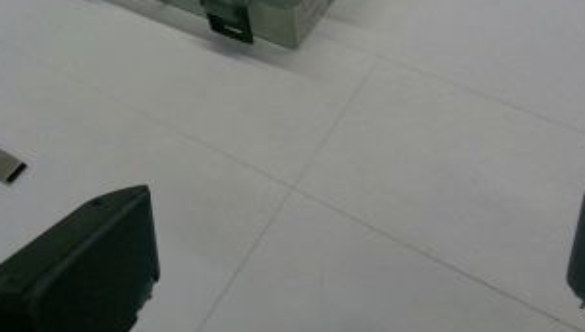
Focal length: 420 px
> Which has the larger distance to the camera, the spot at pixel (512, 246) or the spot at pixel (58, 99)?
spot at pixel (58, 99)
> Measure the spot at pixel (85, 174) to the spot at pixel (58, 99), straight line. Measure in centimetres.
5.6
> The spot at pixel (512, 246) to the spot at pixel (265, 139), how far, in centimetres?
12.5
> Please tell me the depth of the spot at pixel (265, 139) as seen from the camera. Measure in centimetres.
21.3
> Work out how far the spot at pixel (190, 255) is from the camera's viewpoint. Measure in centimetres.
18.8
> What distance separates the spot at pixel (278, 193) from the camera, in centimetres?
19.8
